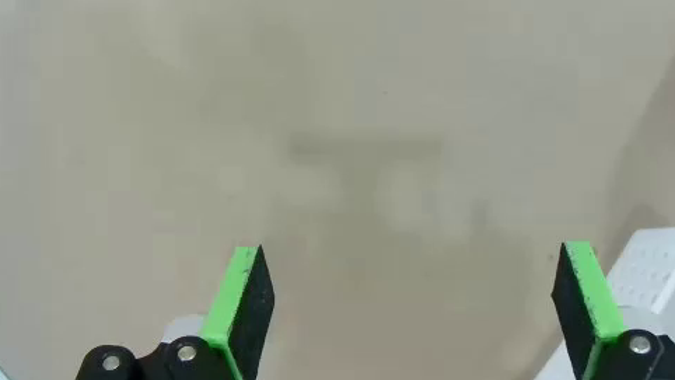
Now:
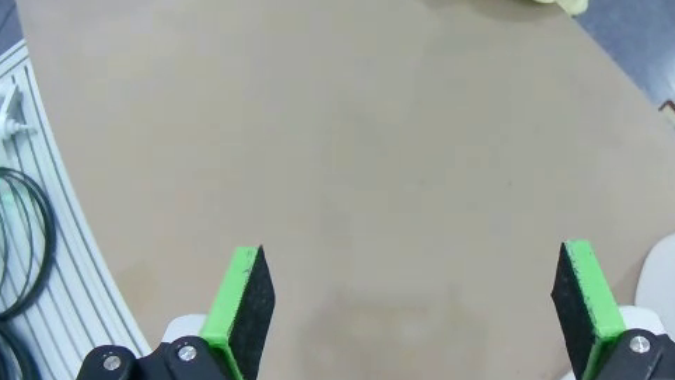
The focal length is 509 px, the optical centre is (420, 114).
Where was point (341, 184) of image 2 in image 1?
[171, 21]
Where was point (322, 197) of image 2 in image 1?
[147, 51]
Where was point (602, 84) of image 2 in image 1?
out of view
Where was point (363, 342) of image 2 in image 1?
[279, 282]
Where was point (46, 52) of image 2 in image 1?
out of view
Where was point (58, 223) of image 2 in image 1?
out of view
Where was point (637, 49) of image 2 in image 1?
out of view
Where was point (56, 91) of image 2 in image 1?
out of view
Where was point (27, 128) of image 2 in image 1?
out of view
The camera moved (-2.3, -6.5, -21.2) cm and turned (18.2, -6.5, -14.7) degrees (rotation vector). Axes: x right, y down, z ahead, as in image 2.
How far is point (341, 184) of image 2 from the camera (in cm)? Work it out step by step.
Match in image 1: (171, 21)
Lens distortion: too large to triangulate
Depth by eye ≈ 49.1 cm
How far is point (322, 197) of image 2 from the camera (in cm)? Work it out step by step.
Match in image 1: (147, 51)
Lens distortion: too large to triangulate
Depth by eye ≈ 48.4 cm
